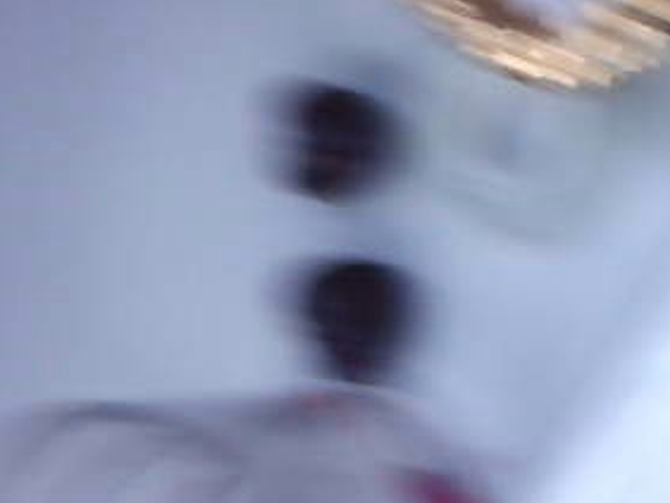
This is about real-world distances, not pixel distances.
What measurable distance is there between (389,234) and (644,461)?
0.268 ft

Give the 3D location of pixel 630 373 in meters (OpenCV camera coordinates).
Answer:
(0.065, 0.027, 0.232)

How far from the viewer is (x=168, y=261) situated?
30.3cm

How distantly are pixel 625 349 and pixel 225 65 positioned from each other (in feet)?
0.427

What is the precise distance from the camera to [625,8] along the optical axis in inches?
7.26

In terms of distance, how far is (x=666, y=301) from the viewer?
0.228 m

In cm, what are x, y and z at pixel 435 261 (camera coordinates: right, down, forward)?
(2.4, 0.2, 25.9)

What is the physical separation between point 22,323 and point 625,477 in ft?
0.609

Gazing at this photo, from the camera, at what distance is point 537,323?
24.5cm

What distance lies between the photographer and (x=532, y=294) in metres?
0.246

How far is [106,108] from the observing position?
313 mm

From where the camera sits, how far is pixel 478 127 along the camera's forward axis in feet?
0.814

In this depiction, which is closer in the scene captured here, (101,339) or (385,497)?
(385,497)

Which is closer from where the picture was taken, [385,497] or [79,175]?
[385,497]

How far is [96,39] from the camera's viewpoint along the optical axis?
1.031 feet

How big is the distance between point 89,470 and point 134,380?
1.22 inches

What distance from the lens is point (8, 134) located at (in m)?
0.333

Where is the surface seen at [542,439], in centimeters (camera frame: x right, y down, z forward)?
(4.7, 4.3, 24.4)

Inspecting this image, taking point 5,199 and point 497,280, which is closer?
point 497,280

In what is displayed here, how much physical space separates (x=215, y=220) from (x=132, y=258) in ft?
0.100

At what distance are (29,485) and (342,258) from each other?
0.133 m
